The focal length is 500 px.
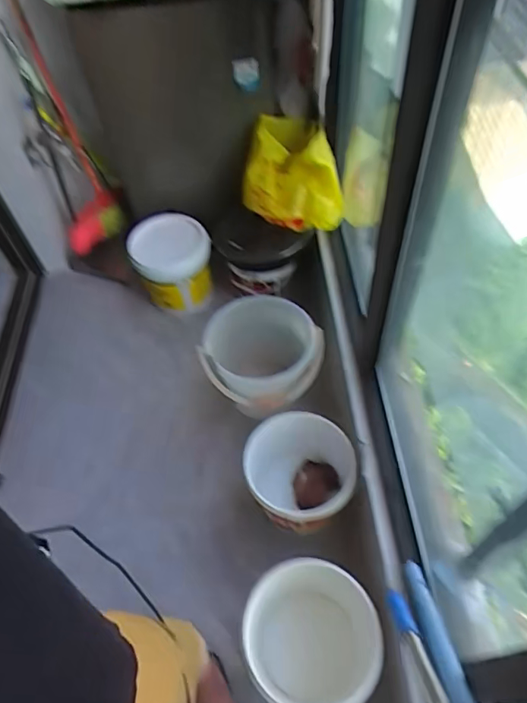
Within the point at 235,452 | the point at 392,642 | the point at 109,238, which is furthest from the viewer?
the point at 109,238

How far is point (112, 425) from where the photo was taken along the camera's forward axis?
1.635m

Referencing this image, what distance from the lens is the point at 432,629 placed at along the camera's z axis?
74.6 cm

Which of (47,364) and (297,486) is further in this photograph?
(47,364)

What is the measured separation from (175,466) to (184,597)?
0.378 meters

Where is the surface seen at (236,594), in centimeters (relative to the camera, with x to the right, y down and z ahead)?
(-6.6, 59.6, 121.2)

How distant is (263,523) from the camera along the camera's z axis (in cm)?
130.1

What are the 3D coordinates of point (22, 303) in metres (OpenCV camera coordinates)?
(-0.922, -0.184, 1.894)

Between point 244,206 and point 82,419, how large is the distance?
90.1 centimetres

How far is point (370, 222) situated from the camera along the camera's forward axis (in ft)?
4.818

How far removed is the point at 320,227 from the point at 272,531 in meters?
0.928

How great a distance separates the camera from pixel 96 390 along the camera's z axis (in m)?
1.670

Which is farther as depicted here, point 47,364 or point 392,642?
point 47,364

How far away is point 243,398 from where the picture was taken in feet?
4.281

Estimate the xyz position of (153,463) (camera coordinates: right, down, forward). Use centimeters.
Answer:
(-34.4, 34.8, 154.0)

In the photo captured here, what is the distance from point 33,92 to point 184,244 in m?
0.796

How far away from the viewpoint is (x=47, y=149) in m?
1.751

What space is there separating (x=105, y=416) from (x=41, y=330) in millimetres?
424

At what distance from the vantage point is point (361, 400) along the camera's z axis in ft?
4.463

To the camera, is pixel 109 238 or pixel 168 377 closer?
pixel 168 377

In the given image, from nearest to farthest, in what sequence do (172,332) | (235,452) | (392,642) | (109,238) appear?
1. (392,642)
2. (235,452)
3. (172,332)
4. (109,238)

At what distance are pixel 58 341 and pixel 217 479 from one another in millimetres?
776

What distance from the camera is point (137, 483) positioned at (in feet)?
4.996
